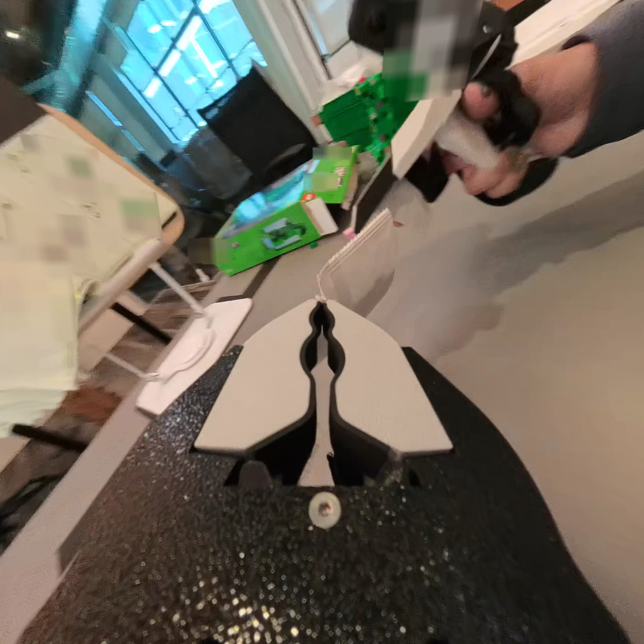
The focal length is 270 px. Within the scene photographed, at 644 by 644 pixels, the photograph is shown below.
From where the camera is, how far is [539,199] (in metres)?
0.281

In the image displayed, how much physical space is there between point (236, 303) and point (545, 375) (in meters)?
0.457

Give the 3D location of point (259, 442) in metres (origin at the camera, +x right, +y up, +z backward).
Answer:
(-0.015, -0.029, -0.065)

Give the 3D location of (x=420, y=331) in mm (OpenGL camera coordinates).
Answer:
(94, -9, -257)

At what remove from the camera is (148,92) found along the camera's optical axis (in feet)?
15.712

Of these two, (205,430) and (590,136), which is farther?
(590,136)

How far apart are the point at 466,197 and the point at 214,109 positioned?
132.3 cm

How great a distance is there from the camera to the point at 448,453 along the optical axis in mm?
63

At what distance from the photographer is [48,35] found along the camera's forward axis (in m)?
3.564

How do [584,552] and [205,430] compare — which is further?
[584,552]

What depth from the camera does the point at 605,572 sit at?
123 millimetres

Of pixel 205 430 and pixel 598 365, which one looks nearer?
pixel 205 430

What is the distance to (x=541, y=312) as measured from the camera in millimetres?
210

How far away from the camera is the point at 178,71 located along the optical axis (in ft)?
14.351

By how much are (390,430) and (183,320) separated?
2.816 meters

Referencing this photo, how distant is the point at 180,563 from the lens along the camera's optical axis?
0.043 metres

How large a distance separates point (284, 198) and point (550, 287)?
1.428 feet
